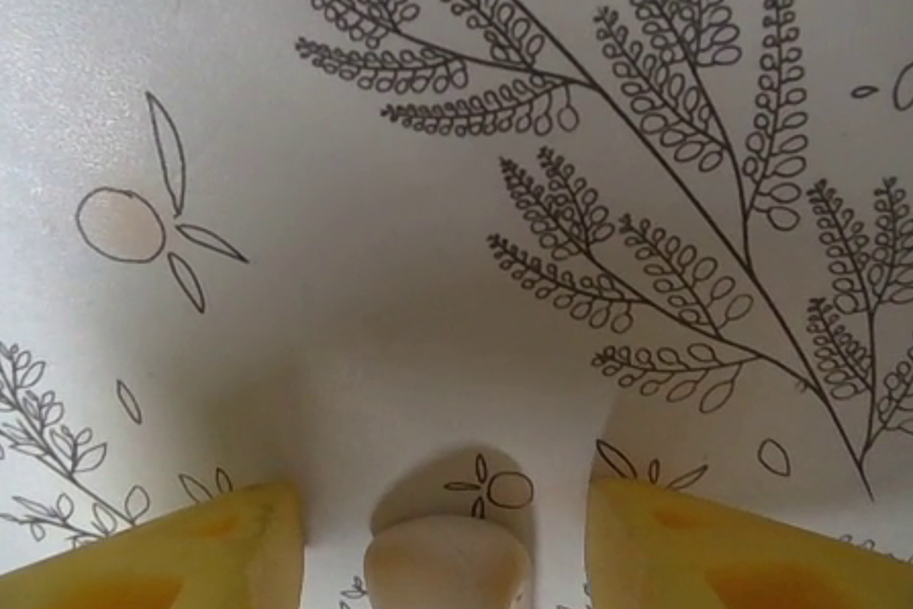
> my fingertips and the small cream plastic earbud @ <446, 583>: how far apart?
0.7 cm.
